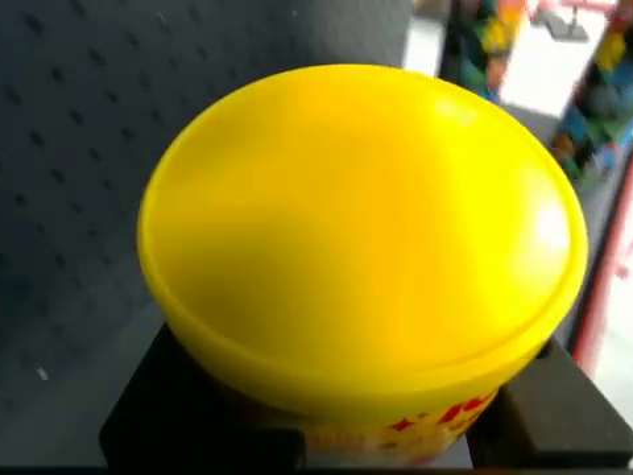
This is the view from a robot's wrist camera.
Query: Given point (x=619, y=191) and point (x=331, y=276), return the one farther from the camera.
Result: Point (x=619, y=191).
Query: Which of point (x=170, y=132) and point (x=392, y=128) is at the greater distance from the camera?
Result: Point (x=170, y=132).
Query: Based on this photo, what's the distance between point (x=619, y=191) and point (x=331, y=276)?
Result: 477mm.
Query: As seen in the photo, which lies farther from the camera: point (x=350, y=188) or point (x=56, y=396)?
Result: Point (x=56, y=396).
Query: How far back from the lens is point (x=443, y=118)?
Result: 79mm.
Query: So how far is point (x=443, y=118) from point (x=170, y=132)?
Result: 292mm.
Query: what is distance between point (x=56, y=396) and point (x=350, y=188)
Result: 327mm.
